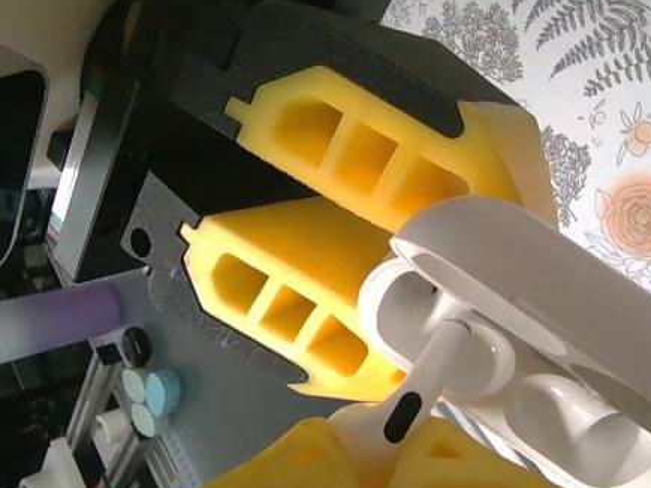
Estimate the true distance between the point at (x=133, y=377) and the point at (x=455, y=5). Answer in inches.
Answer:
23.4 inches
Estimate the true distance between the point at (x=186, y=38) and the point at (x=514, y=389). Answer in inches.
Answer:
3.2 inches
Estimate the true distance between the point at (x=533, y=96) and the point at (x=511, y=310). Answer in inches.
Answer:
10.9 inches
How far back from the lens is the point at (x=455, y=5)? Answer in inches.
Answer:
13.6 inches
